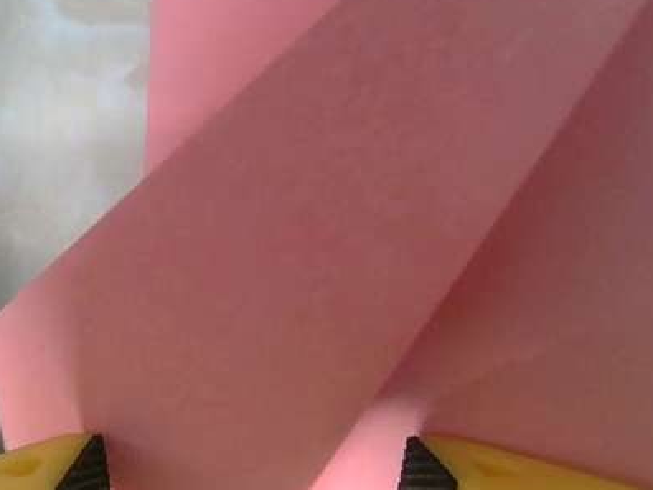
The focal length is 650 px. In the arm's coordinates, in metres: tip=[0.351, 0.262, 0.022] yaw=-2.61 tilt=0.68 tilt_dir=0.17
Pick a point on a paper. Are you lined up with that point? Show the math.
Paper: pixel (225, 340)
Going straight down, the gripper lands at: (260, 465)
Gap right in the image ≈ -0.004 m
Gap up in the image ≈ 0.020 m
Image right, in the arm's axes = (cos(yaw), sin(yaw)) = (cos(-2.61), sin(-2.61)) = (-0.862, -0.507)
Image up, in the arm's axes = (-sin(yaw), cos(yaw)) = (0.507, -0.862)
Move = gap right · image right + gap up · image up = -0.004 · (-0.862, -0.507) + 0.020 · (0.507, -0.862) = (0.014, -0.015) m
New position = tip + move = (0.351, 0.262) + (0.014, -0.015) = (0.365, 0.247) m
Distance to move = √(0.014² + (-0.015)²) = 0.021 m
Lined up (within 0.02 m)? 0.021 ≥ 0.02, so no
